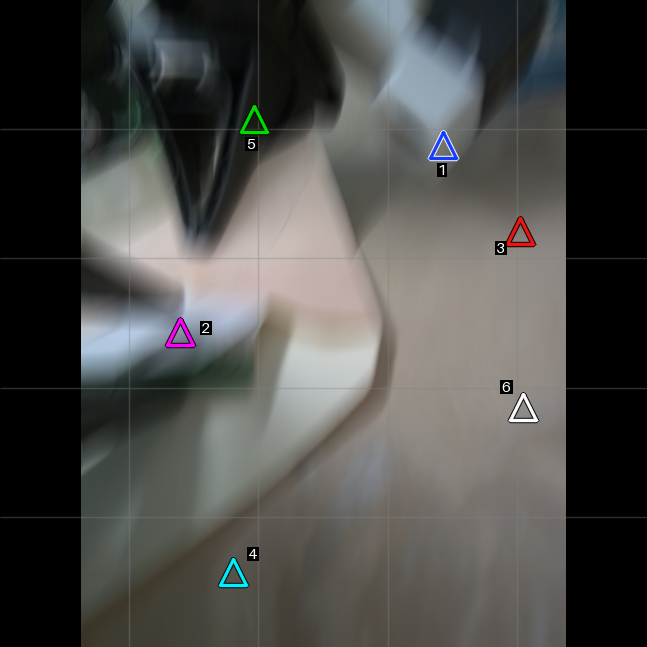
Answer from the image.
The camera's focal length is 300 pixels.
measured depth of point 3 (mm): 115
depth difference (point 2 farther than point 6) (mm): 30
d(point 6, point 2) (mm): 96
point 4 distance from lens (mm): 58
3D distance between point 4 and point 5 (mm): 154
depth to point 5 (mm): 131
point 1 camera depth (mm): 112
